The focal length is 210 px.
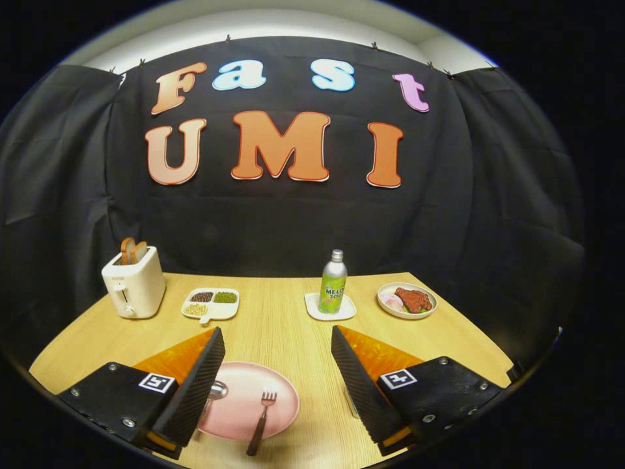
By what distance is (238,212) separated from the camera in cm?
72.2

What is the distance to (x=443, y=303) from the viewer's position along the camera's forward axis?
1.819 ft

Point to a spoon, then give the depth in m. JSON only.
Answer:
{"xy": [217, 390], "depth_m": 0.226}

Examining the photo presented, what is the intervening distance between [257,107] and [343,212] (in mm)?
540

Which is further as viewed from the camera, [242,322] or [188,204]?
[188,204]

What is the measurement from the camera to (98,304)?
340 millimetres

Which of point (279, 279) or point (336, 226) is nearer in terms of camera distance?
point (279, 279)

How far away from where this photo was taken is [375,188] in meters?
0.765

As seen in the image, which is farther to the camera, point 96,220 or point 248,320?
point 96,220

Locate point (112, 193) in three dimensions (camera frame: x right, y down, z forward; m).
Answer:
(-0.846, -0.224, 0.601)

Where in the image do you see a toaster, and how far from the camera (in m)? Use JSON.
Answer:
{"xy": [135, 286], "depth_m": 0.349}

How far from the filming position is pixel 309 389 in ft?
0.884

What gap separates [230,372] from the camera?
0.276 meters

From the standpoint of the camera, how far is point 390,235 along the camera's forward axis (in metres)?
0.825

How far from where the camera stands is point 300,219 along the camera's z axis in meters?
0.757

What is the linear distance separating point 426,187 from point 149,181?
3.714ft

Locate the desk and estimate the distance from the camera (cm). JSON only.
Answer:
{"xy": [278, 326], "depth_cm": 45.2}

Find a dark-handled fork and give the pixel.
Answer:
(262, 417)

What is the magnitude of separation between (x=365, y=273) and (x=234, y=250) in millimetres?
532

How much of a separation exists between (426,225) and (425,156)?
0.332 meters

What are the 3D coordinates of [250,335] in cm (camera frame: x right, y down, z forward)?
(-12.7, 25.3, 40.1)
